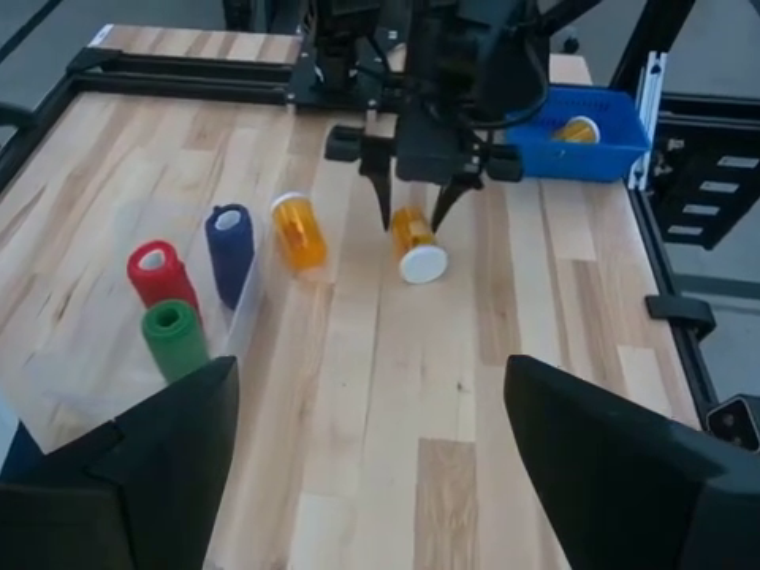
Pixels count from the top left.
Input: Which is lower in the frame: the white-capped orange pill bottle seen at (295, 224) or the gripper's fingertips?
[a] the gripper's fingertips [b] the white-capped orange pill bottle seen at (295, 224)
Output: [a] the gripper's fingertips
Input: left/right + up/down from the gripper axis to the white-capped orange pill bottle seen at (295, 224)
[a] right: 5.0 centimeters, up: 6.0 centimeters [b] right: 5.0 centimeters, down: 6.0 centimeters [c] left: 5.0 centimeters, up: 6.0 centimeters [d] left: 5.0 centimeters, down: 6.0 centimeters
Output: [d] left: 5.0 centimeters, down: 6.0 centimeters
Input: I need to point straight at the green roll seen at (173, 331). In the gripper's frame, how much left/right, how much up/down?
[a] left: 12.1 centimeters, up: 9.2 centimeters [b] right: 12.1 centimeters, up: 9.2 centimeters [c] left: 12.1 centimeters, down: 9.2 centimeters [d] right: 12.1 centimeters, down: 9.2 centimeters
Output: [c] left: 12.1 centimeters, down: 9.2 centimeters
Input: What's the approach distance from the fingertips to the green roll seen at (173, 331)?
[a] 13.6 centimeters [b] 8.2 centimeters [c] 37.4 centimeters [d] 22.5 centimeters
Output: [d] 22.5 centimeters
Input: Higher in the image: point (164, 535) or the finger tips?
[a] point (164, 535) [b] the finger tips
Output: [b] the finger tips
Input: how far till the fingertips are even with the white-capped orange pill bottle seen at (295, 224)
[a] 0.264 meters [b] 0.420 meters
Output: [b] 0.420 meters
